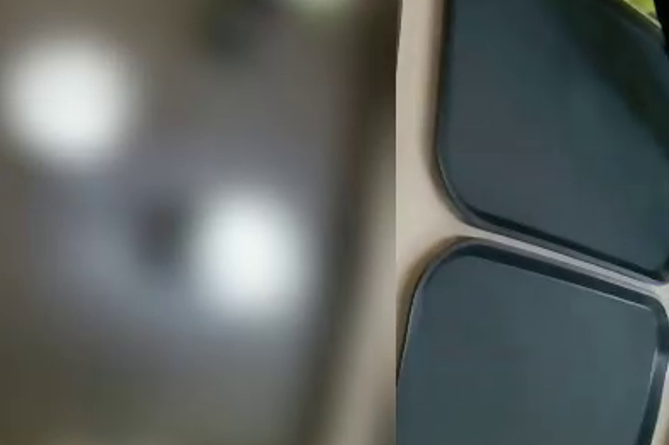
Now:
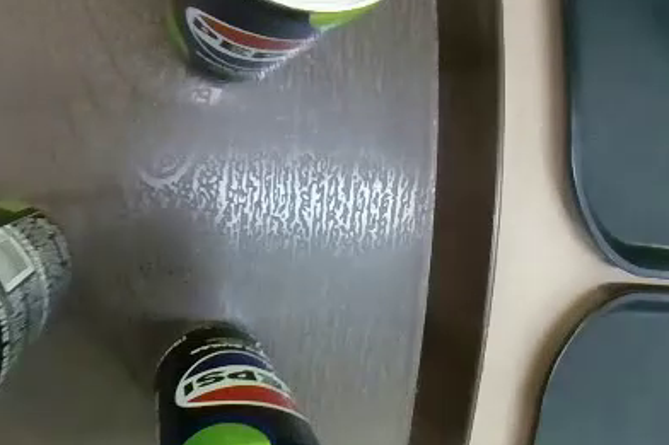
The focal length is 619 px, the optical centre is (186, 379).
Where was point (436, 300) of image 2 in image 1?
[338, 219]
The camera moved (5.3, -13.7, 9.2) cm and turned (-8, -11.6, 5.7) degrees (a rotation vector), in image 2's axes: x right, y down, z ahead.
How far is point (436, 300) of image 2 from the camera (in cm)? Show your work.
In image 1: (338, 219)
Lens distortion: too large to triangulate
Depth by eye ≈ 25.6 cm
